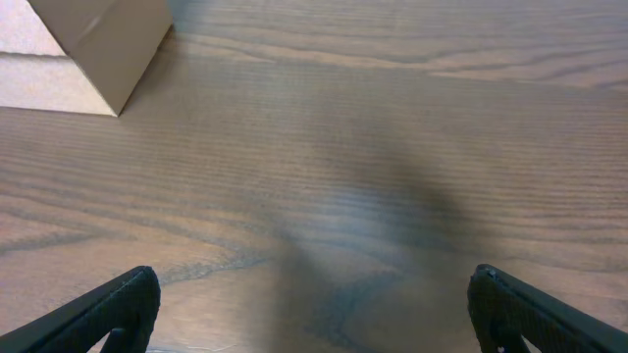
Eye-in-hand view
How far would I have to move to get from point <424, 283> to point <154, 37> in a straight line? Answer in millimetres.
Estimated: 308 millimetres.

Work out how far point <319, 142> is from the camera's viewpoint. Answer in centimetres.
24.4 centimetres or so.

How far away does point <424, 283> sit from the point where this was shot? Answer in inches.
It's about 7.4 inches away.

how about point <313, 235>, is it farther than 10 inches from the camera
No.

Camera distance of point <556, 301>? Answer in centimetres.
It's 6.9 centimetres away.

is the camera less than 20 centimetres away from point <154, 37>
No.

